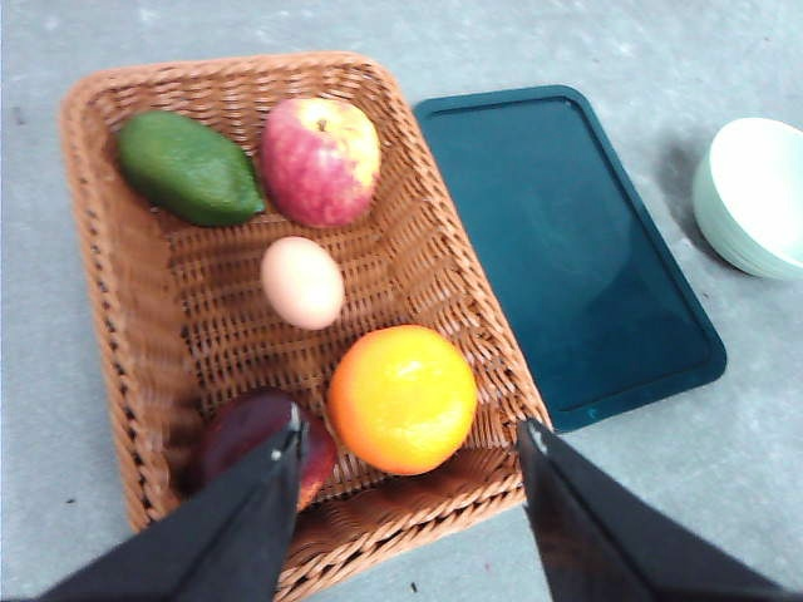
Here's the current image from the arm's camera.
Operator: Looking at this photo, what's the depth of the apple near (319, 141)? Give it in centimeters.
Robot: ~31.7 cm.
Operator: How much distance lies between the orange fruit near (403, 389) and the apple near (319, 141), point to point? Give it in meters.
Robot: ~0.145 m.
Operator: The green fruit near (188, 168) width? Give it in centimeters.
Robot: ~5.3 cm.
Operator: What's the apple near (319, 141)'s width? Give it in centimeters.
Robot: ~6.8 cm.
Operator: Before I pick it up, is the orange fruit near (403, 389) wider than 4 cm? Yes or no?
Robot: Yes.
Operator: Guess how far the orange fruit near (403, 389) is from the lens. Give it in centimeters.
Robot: ~27.9 cm.
